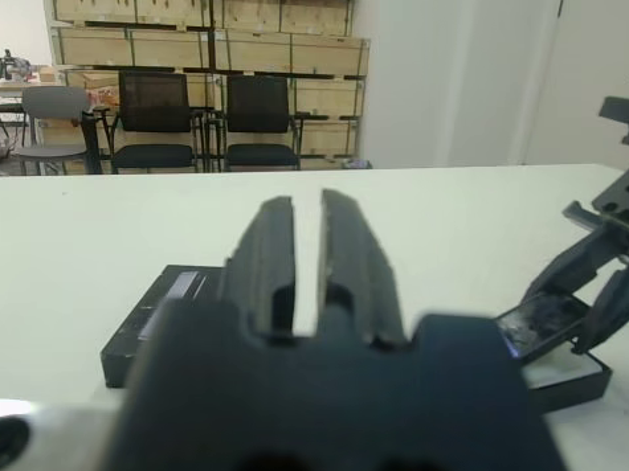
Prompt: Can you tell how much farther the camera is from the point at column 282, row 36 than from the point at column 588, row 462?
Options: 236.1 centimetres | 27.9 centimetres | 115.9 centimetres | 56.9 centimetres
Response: 236.1 centimetres

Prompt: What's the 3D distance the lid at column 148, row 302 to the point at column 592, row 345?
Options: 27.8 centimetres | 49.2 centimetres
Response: 27.8 centimetres

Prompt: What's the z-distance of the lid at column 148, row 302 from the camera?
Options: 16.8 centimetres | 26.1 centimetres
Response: 26.1 centimetres

